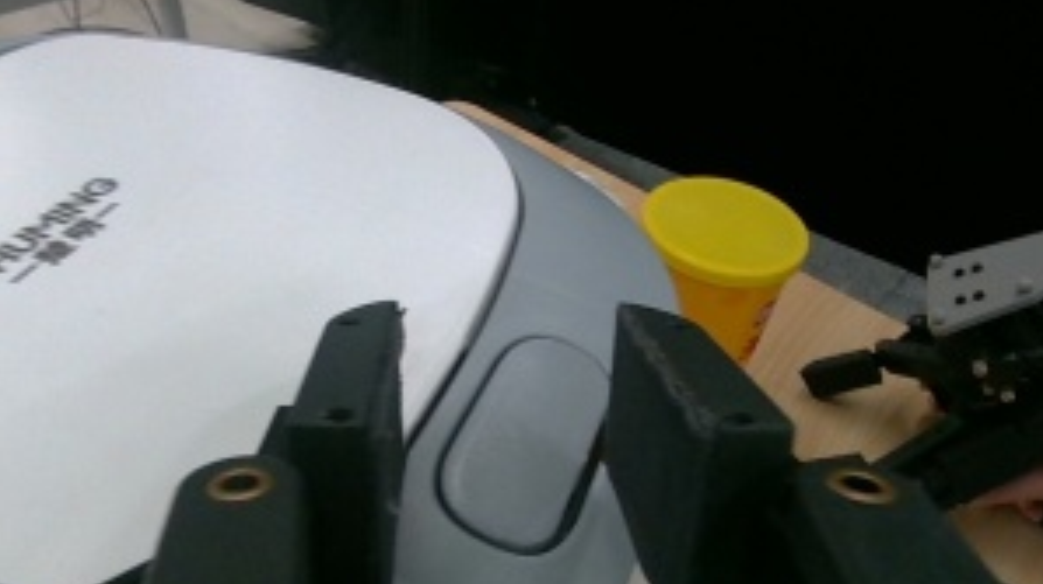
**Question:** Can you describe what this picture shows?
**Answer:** A dark two-fingered gripper hovers over a grey appliance with a white lid, with a yellow-lidded tub and part of another robotic device beside it on a wooden table.

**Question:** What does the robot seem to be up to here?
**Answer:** Probably pressing the appliance's button

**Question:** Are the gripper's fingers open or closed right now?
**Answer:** Open

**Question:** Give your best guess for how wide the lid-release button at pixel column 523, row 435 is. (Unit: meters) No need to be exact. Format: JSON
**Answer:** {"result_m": 0.02}

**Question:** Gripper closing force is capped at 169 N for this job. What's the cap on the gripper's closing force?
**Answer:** 169 N

